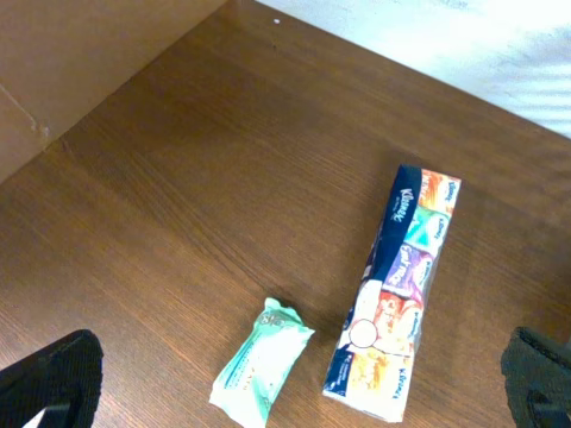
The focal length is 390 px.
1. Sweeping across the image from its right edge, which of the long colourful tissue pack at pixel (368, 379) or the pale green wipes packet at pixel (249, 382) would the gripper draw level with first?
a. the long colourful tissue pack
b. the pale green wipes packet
a.
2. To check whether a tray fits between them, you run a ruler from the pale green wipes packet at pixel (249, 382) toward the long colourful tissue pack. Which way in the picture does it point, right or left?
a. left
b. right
b.
